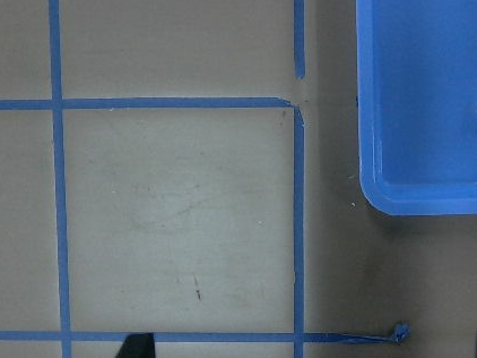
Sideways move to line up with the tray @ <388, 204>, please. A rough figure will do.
9 cm to the right
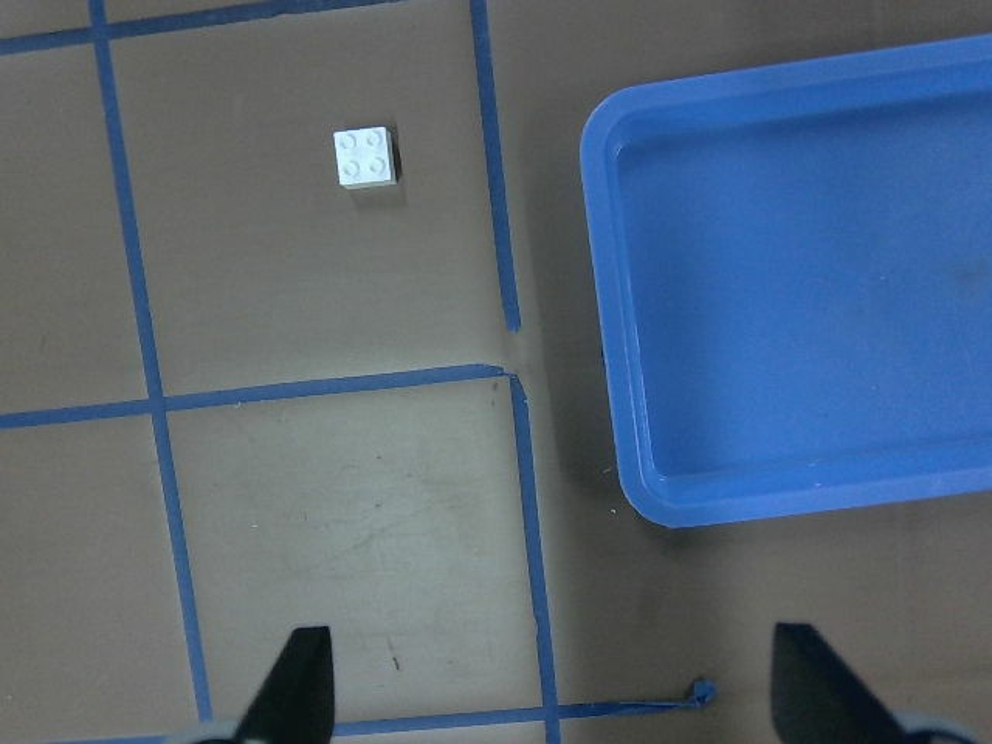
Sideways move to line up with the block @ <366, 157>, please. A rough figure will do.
10 cm to the left
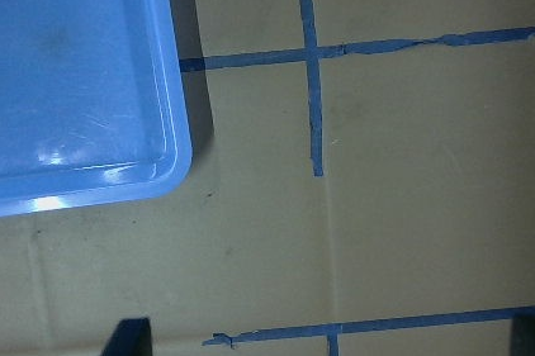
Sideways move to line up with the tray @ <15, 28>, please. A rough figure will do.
22 cm to the left
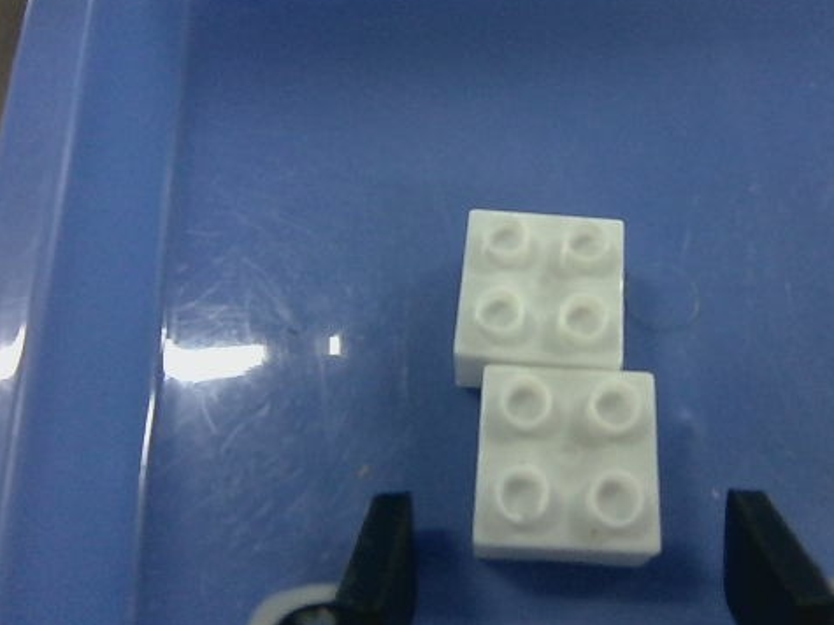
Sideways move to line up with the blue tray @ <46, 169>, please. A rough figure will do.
10 cm to the left
